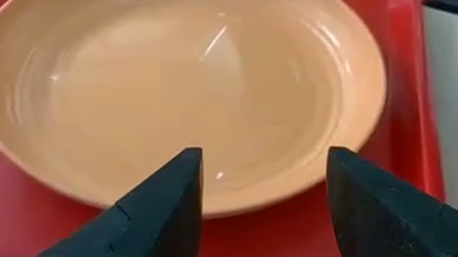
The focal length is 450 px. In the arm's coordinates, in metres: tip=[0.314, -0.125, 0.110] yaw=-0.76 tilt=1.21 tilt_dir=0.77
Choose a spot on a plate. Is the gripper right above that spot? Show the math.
Plate: pixel (178, 75)
Going straight down, the gripper lands: below the image
Offset right in the image ≈ -0.035 m
Offset up in the image ≈ 0.173 m
Image right, in the arm's axes = (cos(yaw), sin(yaw)) = (cos(-0.76), sin(-0.76)) = (0.725, -0.689)
Image up, in the arm's axes = (-sin(yaw), cos(yaw)) = (0.689, 0.725)
Move = offset right × image right + offset up × image up = -0.035 × (0.725, -0.689) + 0.173 × (0.689, 0.725) = (0.094, 0.150) m
New position = tip + move = (0.314, -0.125) + (0.094, 0.150) = (0.408, 0.025) m
Length of the move = √(0.094² + 0.150²) = 0.177 m
Lined up (within 0.02 m)? 0.177 ≥ 0.02, so no
